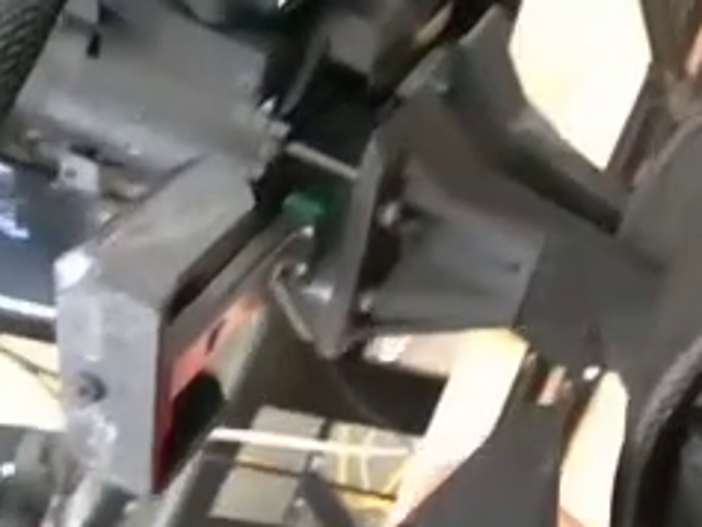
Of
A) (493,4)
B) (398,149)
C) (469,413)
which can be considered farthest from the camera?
(469,413)

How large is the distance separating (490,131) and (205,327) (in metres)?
0.08

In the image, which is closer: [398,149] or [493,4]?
[398,149]

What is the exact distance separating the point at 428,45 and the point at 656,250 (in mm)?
75

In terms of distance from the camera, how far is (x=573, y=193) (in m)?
0.22

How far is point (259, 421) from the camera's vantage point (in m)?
1.02

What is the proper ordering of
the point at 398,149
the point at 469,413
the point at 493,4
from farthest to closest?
the point at 469,413, the point at 493,4, the point at 398,149

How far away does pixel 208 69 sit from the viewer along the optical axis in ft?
0.70

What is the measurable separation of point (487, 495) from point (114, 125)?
16.9cm

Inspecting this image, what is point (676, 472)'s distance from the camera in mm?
87

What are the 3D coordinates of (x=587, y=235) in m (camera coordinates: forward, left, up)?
(0.212, -0.054, 0.006)

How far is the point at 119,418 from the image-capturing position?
0.576 ft

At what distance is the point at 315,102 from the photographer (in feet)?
0.69

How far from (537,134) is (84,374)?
0.12 metres

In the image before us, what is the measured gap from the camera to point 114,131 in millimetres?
227

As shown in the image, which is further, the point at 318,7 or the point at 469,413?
the point at 469,413

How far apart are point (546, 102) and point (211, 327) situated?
2.467 ft

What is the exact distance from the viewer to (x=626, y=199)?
22.8cm

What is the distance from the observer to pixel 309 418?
3.366 feet

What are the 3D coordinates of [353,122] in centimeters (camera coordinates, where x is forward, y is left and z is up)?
(21.0, -0.2, 3.0)

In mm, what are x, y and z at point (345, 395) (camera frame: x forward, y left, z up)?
(1023, 2, -138)

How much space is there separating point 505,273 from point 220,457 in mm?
808

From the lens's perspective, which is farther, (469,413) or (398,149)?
(469,413)
